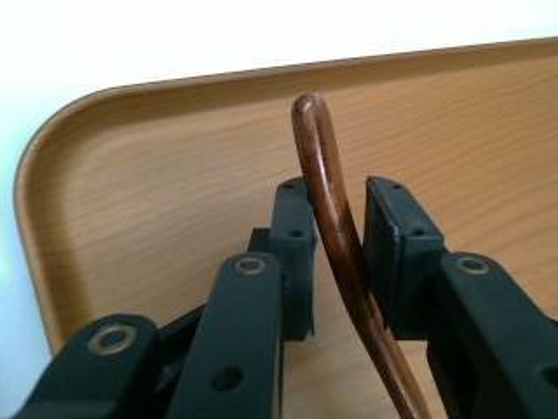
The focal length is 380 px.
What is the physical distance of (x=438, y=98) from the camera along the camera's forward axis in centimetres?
18.0

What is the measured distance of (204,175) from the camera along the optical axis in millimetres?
131

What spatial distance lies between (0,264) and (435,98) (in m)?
0.18

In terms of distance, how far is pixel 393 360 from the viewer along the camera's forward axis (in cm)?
9.1

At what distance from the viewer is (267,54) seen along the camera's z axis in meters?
0.16

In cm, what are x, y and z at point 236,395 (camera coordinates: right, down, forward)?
(-0.5, 2.3, 4.7)

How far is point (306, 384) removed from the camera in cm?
12.0

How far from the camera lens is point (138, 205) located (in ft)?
0.40

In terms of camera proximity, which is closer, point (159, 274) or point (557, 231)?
point (159, 274)

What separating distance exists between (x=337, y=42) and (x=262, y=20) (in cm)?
3.5

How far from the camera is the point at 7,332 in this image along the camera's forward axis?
0.10 metres

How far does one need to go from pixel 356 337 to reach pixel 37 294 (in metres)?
0.10

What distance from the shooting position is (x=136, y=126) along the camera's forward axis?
5.03 inches

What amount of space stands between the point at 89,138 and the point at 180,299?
5.6 cm

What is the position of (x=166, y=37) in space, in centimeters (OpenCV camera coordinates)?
(-4.2, -6.4, 14.6)

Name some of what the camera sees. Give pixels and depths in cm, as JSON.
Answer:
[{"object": "tray", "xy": [511, 131], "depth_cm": 19.0}]

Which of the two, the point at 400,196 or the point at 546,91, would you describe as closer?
the point at 400,196

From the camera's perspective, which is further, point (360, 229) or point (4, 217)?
point (360, 229)
